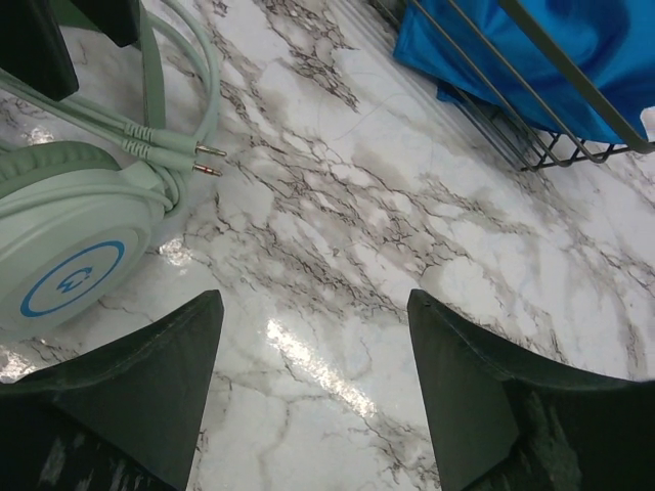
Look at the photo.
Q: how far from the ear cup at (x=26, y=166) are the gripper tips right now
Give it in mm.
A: The gap is 125 mm.
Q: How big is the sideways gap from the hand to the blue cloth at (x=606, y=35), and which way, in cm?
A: Something like 19.4 cm right.
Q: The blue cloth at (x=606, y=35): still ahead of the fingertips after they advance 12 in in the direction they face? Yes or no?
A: no
